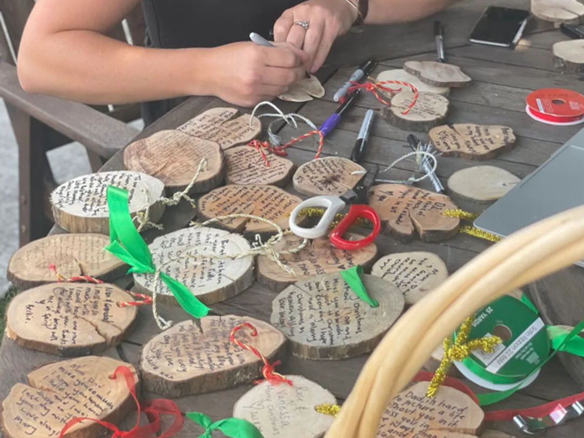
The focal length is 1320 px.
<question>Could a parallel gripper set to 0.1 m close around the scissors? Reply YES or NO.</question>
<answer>YES</answer>
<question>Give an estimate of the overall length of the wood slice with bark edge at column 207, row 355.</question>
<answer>~0.12 m</answer>
